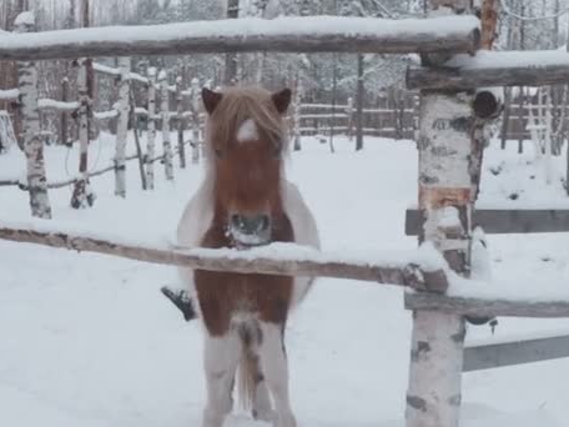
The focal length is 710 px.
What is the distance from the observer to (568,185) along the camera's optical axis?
1379cm

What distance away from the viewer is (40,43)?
2.90 meters

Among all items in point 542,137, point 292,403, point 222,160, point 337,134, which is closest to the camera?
point 222,160

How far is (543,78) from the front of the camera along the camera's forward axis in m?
2.35

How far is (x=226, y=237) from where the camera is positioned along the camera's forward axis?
127 inches

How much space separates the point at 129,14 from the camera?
36.3 metres

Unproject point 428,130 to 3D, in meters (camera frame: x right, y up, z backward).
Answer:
(0.52, 0.30, -2.54)

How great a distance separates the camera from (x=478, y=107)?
8.15 ft

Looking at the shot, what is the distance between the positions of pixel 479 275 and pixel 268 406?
65.0 inches

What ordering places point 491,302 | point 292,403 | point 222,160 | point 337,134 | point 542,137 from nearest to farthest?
1. point 491,302
2. point 222,160
3. point 292,403
4. point 542,137
5. point 337,134

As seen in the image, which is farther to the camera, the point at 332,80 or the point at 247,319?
the point at 332,80

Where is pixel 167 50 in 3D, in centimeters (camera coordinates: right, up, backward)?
(-44, 61, -269)

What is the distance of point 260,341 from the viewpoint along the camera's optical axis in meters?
3.39

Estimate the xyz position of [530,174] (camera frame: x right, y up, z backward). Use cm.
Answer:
(546, 87, -1546)

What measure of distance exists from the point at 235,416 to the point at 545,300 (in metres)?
2.06

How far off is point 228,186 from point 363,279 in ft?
2.73

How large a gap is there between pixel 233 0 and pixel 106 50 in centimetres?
713

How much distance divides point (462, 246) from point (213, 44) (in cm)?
116

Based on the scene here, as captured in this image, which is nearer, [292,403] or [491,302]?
[491,302]

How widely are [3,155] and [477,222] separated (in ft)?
34.4

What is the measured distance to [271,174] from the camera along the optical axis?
9.91 ft

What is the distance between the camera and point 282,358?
337 cm
